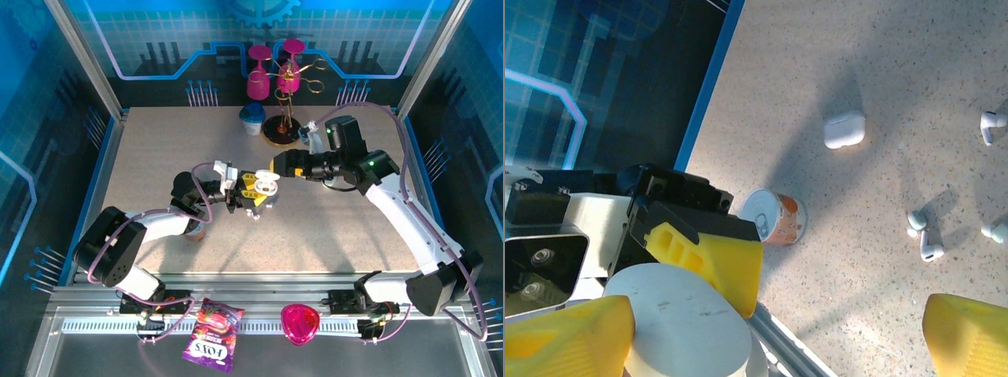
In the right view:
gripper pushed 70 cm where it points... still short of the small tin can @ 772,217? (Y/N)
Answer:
N
